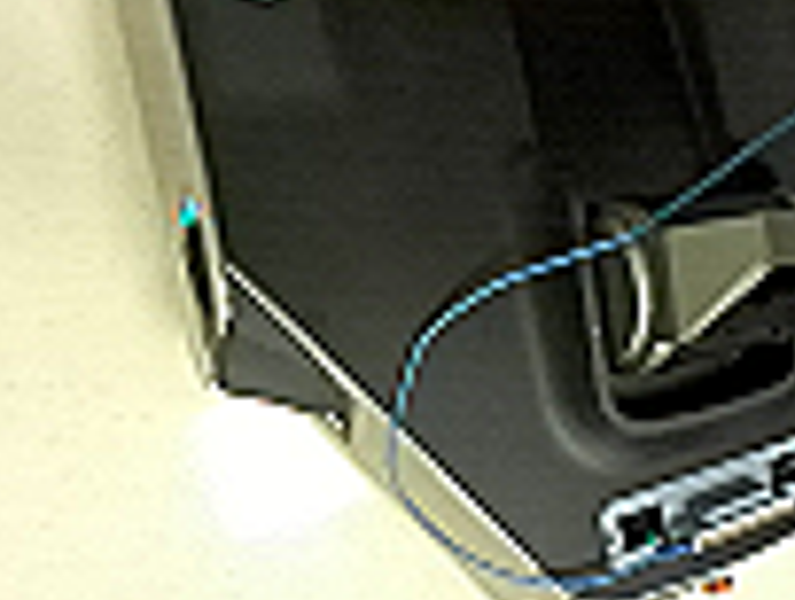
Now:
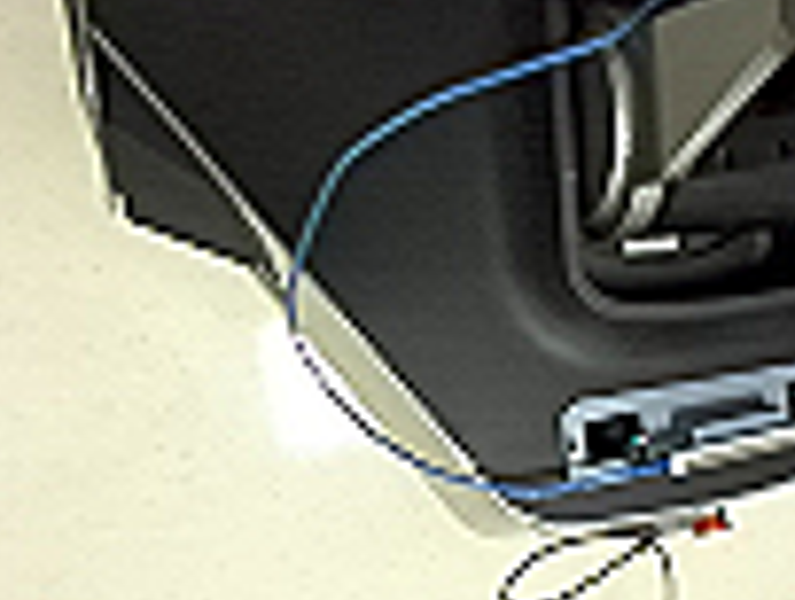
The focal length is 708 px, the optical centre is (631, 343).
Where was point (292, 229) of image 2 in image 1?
[387, 395]
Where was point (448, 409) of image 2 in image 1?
[515, 524]
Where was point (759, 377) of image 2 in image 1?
[747, 462]
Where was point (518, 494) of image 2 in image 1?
[575, 586]
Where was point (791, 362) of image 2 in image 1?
[770, 444]
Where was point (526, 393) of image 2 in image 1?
[571, 502]
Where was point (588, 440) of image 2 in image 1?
[622, 534]
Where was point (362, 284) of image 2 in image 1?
[444, 434]
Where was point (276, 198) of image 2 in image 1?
[374, 372]
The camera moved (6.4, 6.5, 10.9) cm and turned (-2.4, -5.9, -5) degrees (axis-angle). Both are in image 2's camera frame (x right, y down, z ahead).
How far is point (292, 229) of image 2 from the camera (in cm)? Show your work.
Same point in image 1: (387, 395)
Lens distortion: small
With the camera's turn undone = (387, 395) rotated by (2.4, 5.9, 5) degrees = (464, 347)
Disparity in x = 464 - 292 = 172 px
Pixels from centre = 464 - 631 = -167 px
Depth = (focal length * move right - pixels from centre * move ahead) / disparity = (708 * 6.4 - (-167) * 10.9) / 172 = (4531.2 - (-1820.3)) / 172 = 6351.5 / 172 = 36.9 cm
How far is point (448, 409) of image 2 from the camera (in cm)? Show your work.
Same point in image 1: (515, 524)
Lens distortion: small
With the camera's turn undone = (515, 524) rotated by (2.4, 5.9, 5) degrees = (576, 483)
Disparity in x = 576 - 448 = 128 px
Pixels from centre = 576 - 631 = -55 px
Depth = (focal length * move right - pixels from centre * move ahead) / disparity = (708 * 6.4 - (-55) * 10.9) / 128 = (4531.2 - (-599.5)) / 128 = 5130.7 / 128 = 40.1 cm
